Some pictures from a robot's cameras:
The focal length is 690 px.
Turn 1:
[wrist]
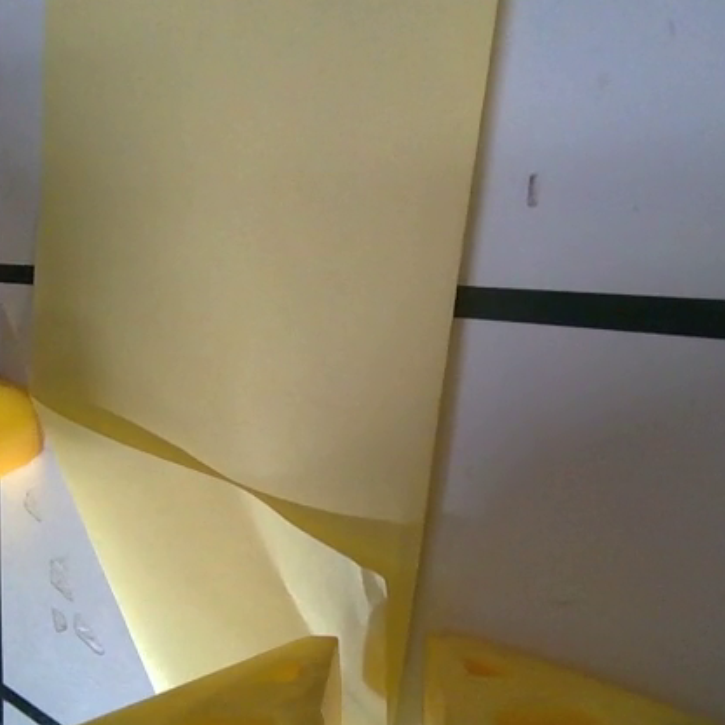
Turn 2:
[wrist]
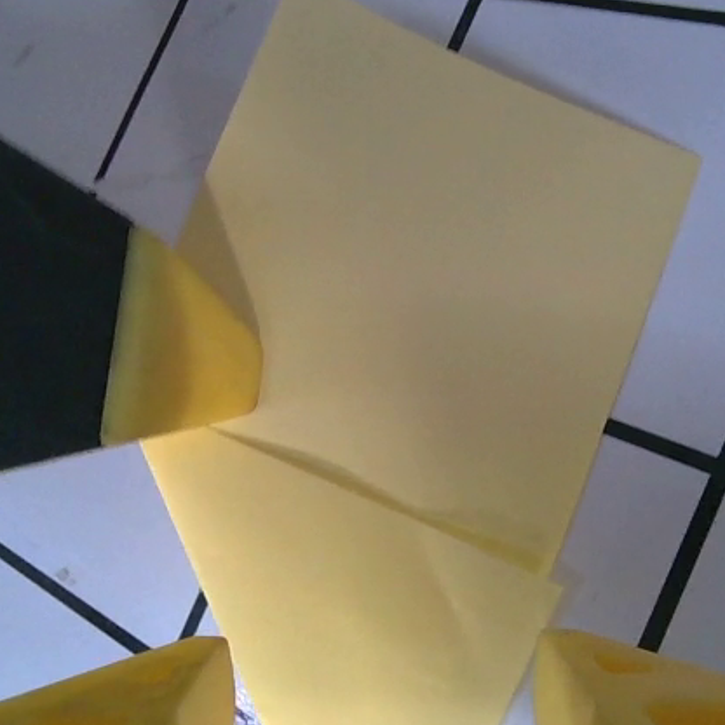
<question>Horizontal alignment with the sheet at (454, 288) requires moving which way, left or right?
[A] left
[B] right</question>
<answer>B</answer>
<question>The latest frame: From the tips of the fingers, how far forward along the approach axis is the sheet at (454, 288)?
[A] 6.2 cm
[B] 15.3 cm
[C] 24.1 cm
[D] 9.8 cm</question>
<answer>D</answer>
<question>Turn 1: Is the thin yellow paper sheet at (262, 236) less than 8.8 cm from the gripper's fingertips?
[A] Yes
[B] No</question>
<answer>A</answer>
